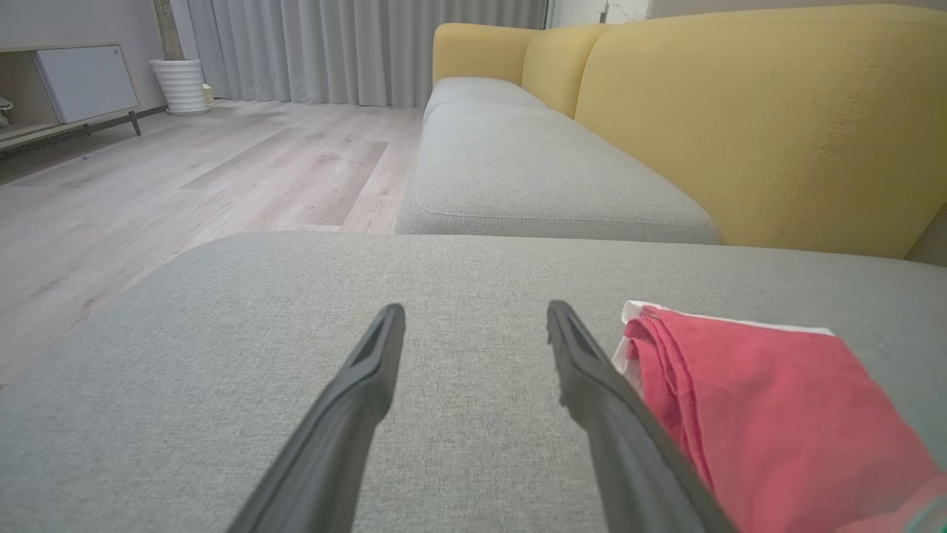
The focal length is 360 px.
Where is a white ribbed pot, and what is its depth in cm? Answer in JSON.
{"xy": [180, 86], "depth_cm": 253.3}
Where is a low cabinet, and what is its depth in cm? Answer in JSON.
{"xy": [86, 82], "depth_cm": 168.4}
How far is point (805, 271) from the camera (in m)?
0.387
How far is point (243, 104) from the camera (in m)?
3.117
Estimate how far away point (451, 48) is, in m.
2.458
